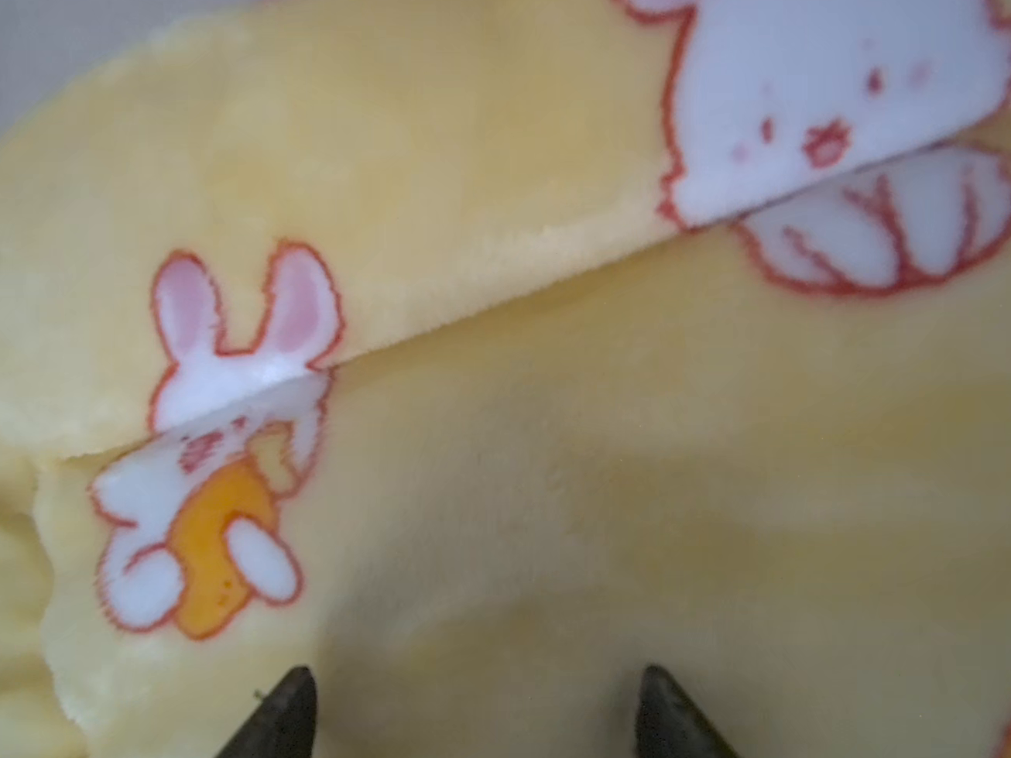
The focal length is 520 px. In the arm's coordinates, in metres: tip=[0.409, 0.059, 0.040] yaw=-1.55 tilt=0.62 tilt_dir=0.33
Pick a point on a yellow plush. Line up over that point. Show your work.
Yellow plush: pixel (193, 410)
Going straight down, the gripper lands at: (480, 709)
Error right in the image ~ -0.063 m
Error up in the image ~ 0.052 m
Image right, in the arm's axes = (cos(yaw), sin(yaw)) = (cos(-1.55), sin(-1.55)) = (0.021, -1.000)
Image up, in the arm's axes = (-sin(yaw), cos(yaw)) = (1.000, 0.021)
Move = error right * image right + error up * image up = -0.063 * (0.021, -1.000) + 0.052 * (1.000, 0.021) = (0.051, 0.064) m
Goal = tip + move = (0.409, 0.059) + (0.051, 0.064) = (0.460, 0.123) m
Distance to move = sqrt(0.051**2 + 0.064**2) = 0.082 m
Lined up already (within 0.02 m)? 0.082 >= 0.02, so no
